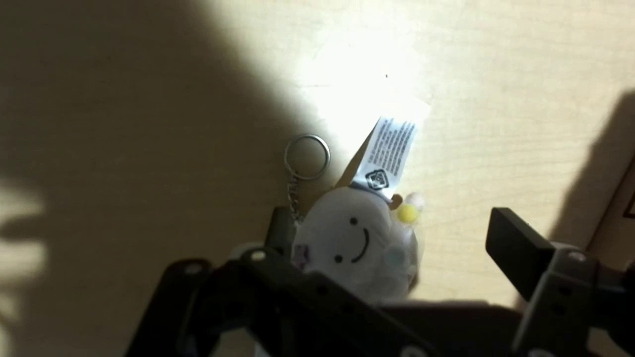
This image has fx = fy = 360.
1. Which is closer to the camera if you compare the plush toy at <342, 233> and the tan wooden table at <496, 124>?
The plush toy sits closer.
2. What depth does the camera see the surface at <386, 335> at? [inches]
About 2.9 inches.
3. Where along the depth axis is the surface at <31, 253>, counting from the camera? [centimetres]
About 20.5 centimetres from the camera.
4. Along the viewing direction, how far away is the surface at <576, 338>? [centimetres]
Somewhere near 7.4 centimetres.
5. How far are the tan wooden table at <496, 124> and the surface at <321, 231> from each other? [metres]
They're about 0.144 metres apart.
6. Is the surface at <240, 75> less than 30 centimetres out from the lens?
yes
